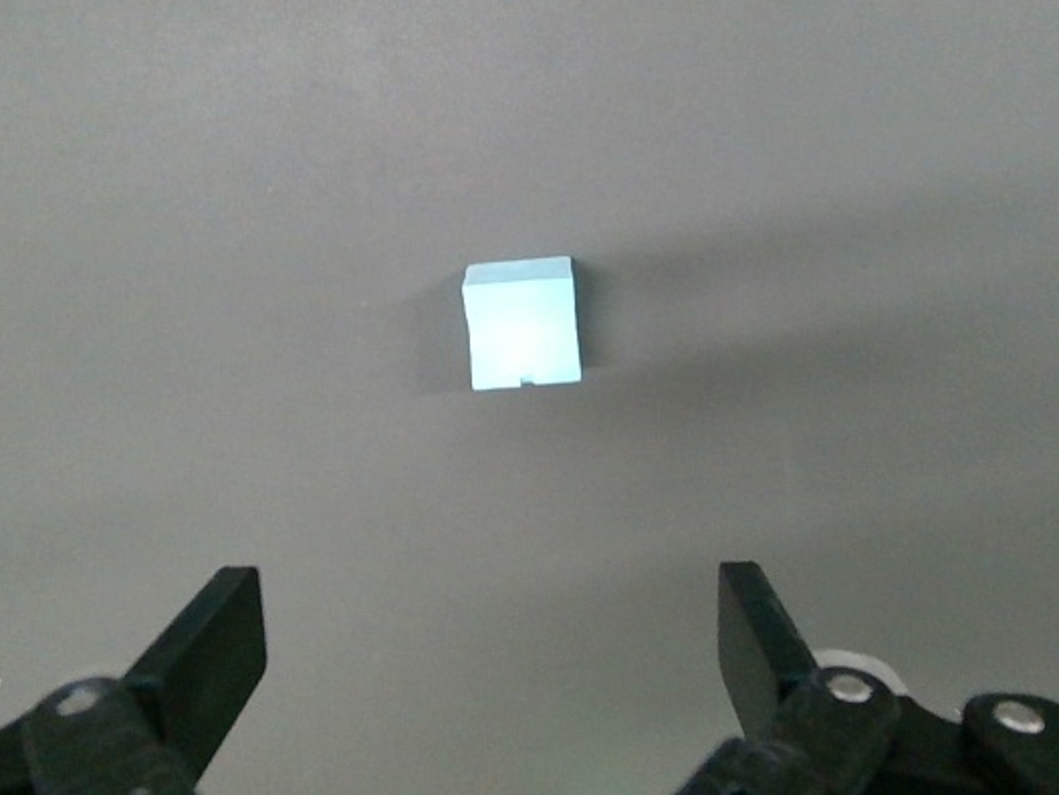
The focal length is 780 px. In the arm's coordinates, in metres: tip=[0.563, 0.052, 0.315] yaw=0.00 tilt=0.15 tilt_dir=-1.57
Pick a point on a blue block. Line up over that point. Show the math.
Blue block: pixel (521, 301)
Where the gripper would land: (523, 321)
Error right in the picture: about 0.000 m
Error up in the picture: about 0.011 m
Picture right, in the arm's axes = (cos(yaw), sin(yaw)) = (cos(0.00), sin(0.00)) = (1.000, 0.000)
Picture up, in the arm's axes = (-sin(yaw), cos(yaw)) = (0.000, 1.000)
Move = error right * picture right + error up * picture up = 0.000 * (1.000, 0.000) + 0.011 * (0.000, 1.000) = (0.000, 0.011) m
New position = tip + move = (0.563, 0.052) + (0.000, 0.011) = (0.563, 0.063) m
Distance to move = sqrt(0.000^2 + 0.011^2) = 0.011 m
Already lined up (within 0.02 m)? 0.011 < 0.02, so yes
